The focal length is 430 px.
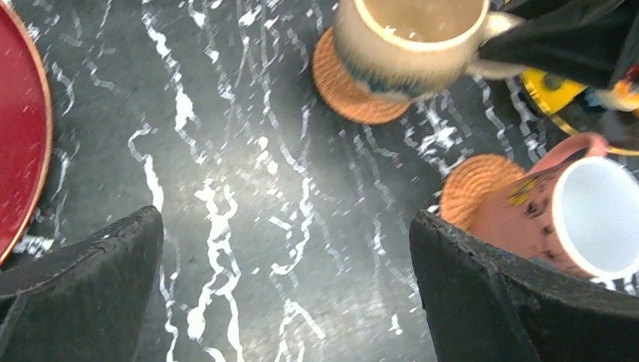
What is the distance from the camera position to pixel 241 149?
0.34 metres

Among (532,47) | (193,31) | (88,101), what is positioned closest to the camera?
(532,47)

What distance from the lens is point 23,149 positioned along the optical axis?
28.8 cm

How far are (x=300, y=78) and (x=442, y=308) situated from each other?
0.917ft

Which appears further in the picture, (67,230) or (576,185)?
(576,185)

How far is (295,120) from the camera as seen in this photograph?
360mm

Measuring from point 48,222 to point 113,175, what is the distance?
0.05 meters

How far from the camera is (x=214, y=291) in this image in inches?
12.60

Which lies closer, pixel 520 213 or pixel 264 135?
pixel 520 213

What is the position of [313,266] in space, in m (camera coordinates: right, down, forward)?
(-0.006, 0.067, 0.346)

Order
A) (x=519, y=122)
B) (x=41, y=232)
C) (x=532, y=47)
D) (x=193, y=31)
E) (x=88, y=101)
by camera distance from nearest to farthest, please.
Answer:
1. (x=532, y=47)
2. (x=41, y=232)
3. (x=88, y=101)
4. (x=193, y=31)
5. (x=519, y=122)

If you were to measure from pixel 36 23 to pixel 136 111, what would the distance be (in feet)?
0.33

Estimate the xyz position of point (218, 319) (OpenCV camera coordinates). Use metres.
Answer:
(-0.075, 0.103, 0.318)

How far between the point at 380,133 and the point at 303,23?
11.9 cm

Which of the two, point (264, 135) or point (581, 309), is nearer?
point (581, 309)

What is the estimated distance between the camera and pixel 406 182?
38.3 centimetres

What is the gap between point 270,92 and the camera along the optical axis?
35.6cm

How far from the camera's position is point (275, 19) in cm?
36.8

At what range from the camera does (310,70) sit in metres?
0.37

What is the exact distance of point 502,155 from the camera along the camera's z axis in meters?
0.42

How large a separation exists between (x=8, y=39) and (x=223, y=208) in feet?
0.66

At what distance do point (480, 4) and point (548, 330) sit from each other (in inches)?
10.05

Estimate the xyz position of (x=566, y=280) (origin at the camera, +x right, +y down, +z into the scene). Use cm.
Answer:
(4.9, 2.0, 8.9)
